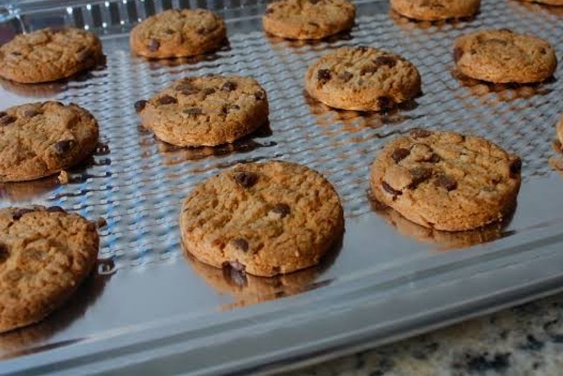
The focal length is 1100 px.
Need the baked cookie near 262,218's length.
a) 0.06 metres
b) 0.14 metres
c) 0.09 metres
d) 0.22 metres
a) 0.06 metres
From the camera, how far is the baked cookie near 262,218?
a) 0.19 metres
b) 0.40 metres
b) 0.40 metres
